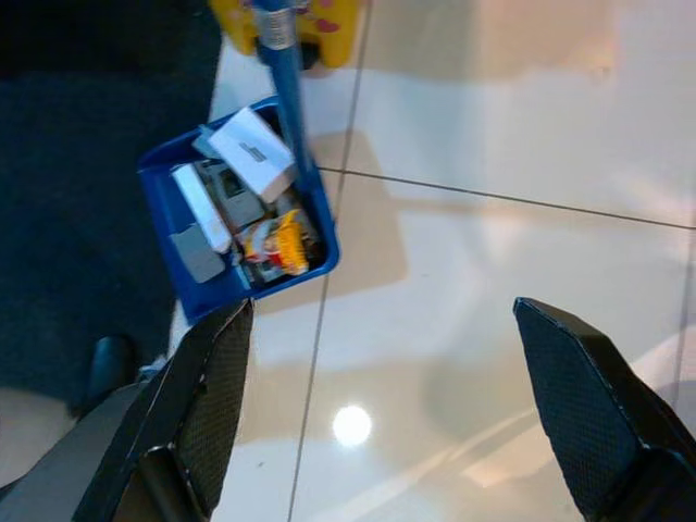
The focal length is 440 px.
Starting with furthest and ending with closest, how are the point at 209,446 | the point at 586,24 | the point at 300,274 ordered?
the point at 586,24
the point at 300,274
the point at 209,446

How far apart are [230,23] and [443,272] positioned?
50.8 cm

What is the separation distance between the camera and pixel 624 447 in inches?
2.76

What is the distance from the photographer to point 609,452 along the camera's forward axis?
74 millimetres

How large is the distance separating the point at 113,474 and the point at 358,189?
0.686 m

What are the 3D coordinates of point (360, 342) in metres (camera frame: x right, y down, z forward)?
(0.022, 0.137, 0.722)

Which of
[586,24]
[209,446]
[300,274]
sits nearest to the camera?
[209,446]

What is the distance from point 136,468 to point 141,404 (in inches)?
0.45

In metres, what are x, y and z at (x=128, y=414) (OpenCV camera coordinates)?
(-0.035, 0.025, 0.071)

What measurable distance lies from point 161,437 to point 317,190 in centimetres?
56.1

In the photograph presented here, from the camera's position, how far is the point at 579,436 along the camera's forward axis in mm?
84

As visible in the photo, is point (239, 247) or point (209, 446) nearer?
point (209, 446)

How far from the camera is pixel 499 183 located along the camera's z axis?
2.487 ft

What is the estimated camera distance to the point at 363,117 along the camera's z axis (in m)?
0.740

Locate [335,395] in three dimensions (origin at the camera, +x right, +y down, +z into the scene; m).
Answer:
(-0.019, 0.223, 0.718)

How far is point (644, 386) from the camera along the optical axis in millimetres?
75

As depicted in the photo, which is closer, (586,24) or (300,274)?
(300,274)

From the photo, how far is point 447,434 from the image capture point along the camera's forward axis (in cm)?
73.5

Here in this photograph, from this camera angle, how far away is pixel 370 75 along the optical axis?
0.746 m

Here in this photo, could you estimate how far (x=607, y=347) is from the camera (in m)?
0.083

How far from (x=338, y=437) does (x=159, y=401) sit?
699 mm

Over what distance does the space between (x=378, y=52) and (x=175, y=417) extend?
2.566 ft

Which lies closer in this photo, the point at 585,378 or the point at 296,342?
the point at 585,378
